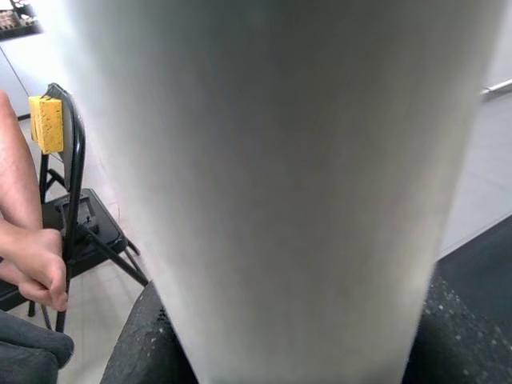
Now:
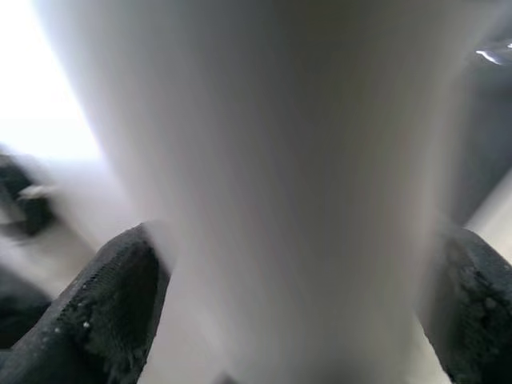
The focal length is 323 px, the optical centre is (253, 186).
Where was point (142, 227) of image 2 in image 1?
moved
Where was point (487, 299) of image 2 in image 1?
on the gripper
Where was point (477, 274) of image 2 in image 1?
on the gripper
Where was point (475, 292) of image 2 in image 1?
on the gripper
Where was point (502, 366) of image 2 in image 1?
on the gripper
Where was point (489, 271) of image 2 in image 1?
on the gripper
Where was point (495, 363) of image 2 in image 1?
on the gripper
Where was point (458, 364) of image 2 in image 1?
on the gripper
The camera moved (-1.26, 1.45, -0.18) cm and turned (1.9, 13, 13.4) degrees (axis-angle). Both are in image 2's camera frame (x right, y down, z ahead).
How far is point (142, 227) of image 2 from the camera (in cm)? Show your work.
Same point in image 1: it moved, so can't triangulate
Depth by eye ~ 8.5 cm
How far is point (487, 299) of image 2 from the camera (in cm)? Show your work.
Same point in image 1: it moves with the camera, so can't triangulate
Depth by eye ~ 6.6 cm
